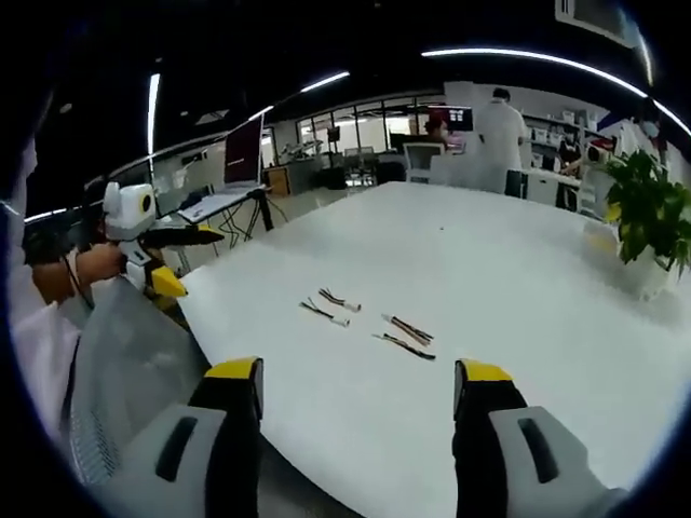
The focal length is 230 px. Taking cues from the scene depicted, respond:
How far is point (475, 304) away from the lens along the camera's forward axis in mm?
324

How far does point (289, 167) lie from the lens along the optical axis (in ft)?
15.46

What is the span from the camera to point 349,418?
19.9cm

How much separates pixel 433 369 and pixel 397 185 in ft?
3.63

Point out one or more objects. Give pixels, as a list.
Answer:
- potted plant (648, 217)

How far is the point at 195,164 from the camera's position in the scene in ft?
14.02

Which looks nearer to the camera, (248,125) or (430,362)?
(430,362)

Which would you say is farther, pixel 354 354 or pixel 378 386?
pixel 354 354

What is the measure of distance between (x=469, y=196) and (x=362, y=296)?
2.578 feet

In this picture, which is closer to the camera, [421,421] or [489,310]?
[421,421]

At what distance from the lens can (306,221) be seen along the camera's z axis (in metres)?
0.77

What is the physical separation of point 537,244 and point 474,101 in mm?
5374

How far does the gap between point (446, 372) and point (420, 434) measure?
0.09m

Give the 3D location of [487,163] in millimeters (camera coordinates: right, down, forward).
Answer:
(694, -516, 948)

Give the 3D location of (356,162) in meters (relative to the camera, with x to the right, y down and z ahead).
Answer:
(0.094, -2.573, 5.414)

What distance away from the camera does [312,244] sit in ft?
1.95

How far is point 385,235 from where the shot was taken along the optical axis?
590mm

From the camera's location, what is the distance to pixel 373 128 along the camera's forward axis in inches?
211.61
